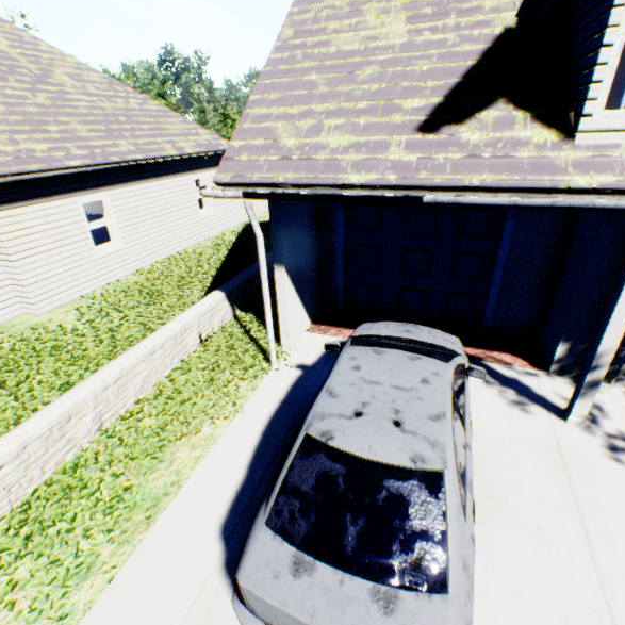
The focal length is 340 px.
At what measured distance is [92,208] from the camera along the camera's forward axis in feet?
66.6

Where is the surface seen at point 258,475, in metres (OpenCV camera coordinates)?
(-0.73, 2.19, 4.62)

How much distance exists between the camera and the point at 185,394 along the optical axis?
6126 millimetres

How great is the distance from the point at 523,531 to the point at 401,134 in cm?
505

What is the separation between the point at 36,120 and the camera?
928 centimetres

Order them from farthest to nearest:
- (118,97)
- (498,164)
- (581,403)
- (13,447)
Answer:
(118,97), (581,403), (13,447), (498,164)

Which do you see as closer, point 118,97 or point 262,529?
point 262,529

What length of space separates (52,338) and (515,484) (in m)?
9.56

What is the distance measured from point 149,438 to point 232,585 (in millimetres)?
2582

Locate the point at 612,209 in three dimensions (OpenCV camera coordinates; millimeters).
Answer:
(3091, -1065, 3468)

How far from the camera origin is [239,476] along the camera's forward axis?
15.1ft

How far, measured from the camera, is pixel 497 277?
693cm

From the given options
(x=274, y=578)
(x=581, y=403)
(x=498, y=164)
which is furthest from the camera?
(x=581, y=403)

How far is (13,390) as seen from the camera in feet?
21.1

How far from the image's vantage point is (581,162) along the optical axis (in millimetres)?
3709

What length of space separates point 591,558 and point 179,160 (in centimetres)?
1415

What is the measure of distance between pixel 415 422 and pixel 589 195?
3.13 meters

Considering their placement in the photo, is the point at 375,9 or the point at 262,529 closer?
the point at 262,529

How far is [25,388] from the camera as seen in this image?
253 inches

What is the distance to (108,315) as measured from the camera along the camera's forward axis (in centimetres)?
885

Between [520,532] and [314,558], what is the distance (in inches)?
105

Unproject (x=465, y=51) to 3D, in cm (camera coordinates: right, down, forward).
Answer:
(221, -377, 486)

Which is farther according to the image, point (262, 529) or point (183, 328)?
point (183, 328)
